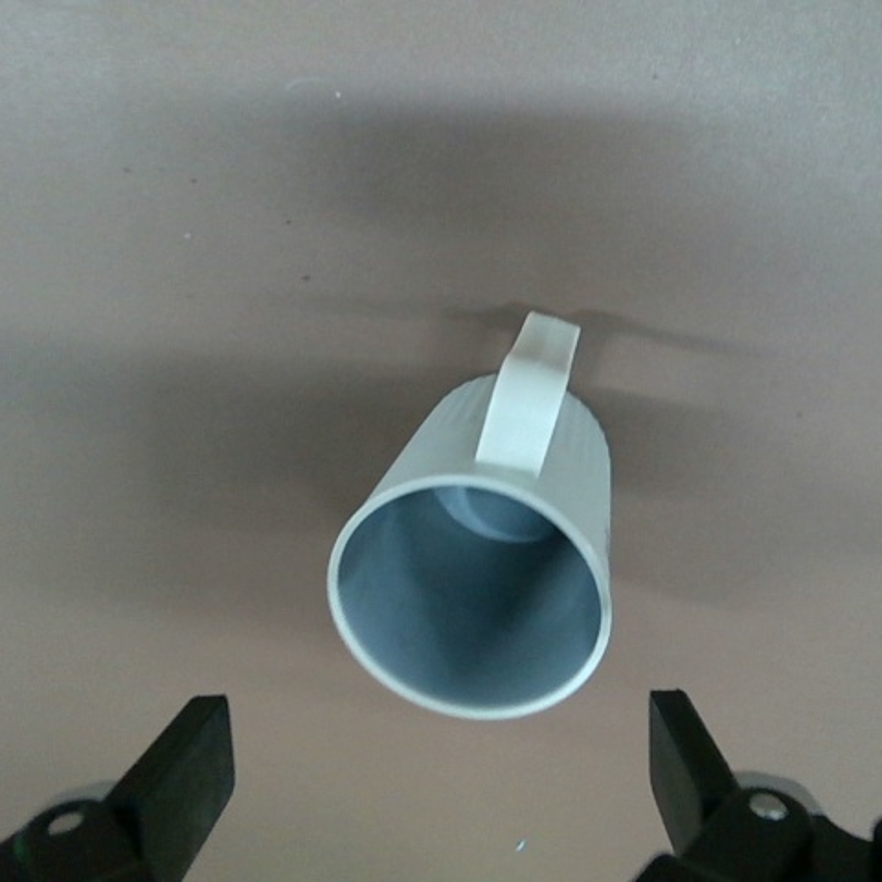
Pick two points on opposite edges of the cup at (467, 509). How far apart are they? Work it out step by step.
Real size ≈ 11.6 cm
Opposite edges: (466, 383), (470, 718)
Apparent size = √((470 - 466)² + (718 - 383)²) = 335 px
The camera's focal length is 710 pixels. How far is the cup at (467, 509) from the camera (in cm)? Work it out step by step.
Depth = focal length · real size / apparent size = 710 · 11.6 / 335 = 24.6 cm
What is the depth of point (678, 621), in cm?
30.9
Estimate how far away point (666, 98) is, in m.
0.23
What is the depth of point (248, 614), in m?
0.35
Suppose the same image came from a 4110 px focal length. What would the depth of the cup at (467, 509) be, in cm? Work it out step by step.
Depth = focal length · real size / apparent size = 4110 · 11.6 / 335 = 142.3 cm
